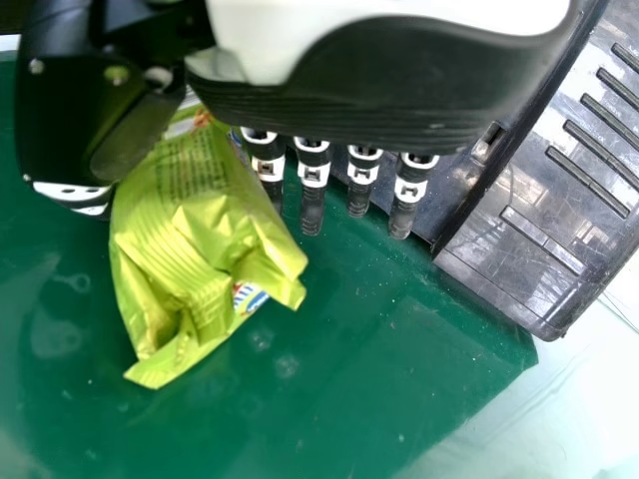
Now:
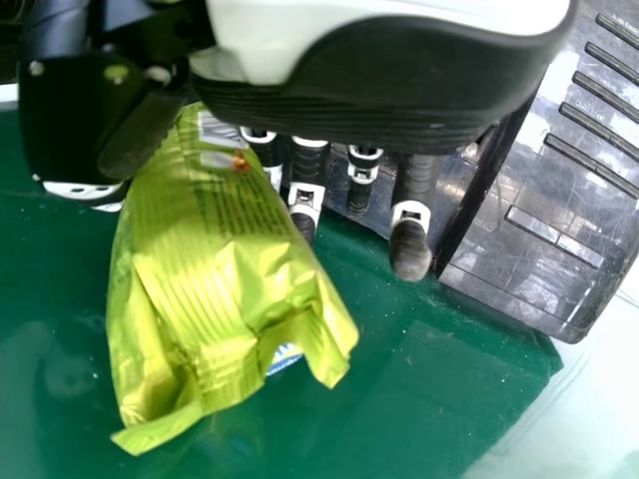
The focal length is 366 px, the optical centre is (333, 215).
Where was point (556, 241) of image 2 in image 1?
[543, 245]
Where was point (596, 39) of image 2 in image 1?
[609, 66]
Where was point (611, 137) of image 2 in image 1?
[609, 158]
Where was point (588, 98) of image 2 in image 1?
[592, 119]
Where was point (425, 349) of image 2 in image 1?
[409, 319]
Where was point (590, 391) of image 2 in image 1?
[555, 388]
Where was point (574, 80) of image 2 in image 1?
[581, 101]
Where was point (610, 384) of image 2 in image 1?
[577, 387]
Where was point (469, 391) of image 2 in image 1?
[441, 361]
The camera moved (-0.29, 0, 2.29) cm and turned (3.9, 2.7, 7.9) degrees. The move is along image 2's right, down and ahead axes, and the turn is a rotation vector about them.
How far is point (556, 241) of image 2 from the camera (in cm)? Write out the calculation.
Same point in image 1: (543, 245)
Lens distortion: too large to triangulate
Depth by eye ≈ 16.4 cm
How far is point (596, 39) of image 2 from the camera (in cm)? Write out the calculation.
Same point in image 1: (609, 66)
Lens distortion: too large to triangulate
Depth by eye ≈ 13.8 cm
